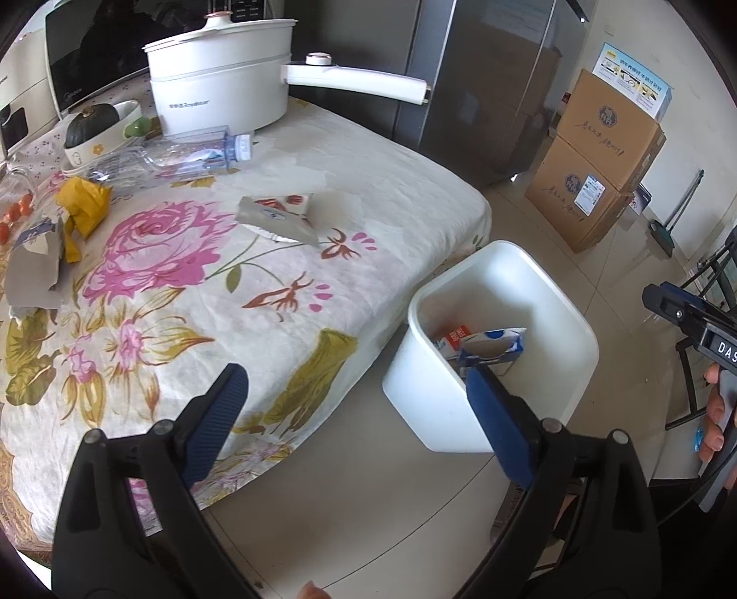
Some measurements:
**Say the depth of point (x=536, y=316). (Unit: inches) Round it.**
14 inches

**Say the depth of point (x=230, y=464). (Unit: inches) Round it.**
8 inches

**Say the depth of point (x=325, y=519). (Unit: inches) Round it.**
13 inches

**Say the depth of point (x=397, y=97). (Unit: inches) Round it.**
13 inches

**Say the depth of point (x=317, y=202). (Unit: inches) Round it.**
11 inches

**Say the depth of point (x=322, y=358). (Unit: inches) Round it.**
7 inches

